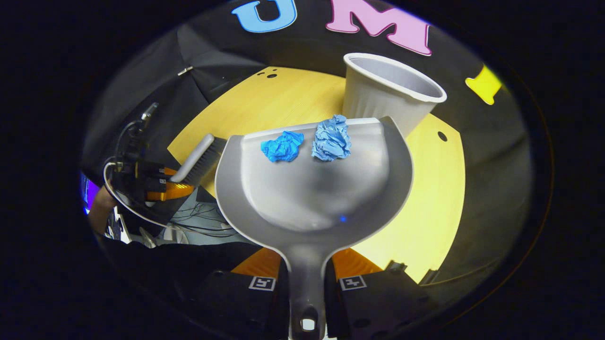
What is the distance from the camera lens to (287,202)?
6.20 inches

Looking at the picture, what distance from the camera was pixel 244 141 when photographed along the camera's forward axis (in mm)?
190

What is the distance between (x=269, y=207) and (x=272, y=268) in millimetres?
84

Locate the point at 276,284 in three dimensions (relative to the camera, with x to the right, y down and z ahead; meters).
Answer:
(-0.015, 0.071, 0.062)

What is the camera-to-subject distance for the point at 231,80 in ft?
2.21

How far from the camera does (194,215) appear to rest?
3.390 feet

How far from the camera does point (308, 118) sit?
0.44 metres

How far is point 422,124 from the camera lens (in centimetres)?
38.6

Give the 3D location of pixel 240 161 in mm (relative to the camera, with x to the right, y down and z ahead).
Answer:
(-81, -18, 181)

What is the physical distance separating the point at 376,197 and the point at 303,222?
0.08 meters

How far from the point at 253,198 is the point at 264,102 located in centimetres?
47.1

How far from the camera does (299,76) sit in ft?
1.83

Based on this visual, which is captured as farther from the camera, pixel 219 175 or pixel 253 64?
pixel 253 64

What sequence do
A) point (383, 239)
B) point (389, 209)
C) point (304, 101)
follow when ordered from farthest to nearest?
point (304, 101)
point (383, 239)
point (389, 209)

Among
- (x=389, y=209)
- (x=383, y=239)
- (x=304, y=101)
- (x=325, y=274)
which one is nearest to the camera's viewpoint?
(x=325, y=274)

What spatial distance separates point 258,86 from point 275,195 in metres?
0.63

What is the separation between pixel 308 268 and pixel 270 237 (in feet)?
0.16

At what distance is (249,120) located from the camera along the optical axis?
1.488ft

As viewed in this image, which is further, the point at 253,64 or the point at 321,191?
the point at 253,64

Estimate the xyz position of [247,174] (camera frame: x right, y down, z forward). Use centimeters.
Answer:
(-6.9, 0.1, 17.7)

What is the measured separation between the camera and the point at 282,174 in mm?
170

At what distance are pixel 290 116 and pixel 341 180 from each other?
0.37m

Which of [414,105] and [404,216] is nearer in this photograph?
[414,105]
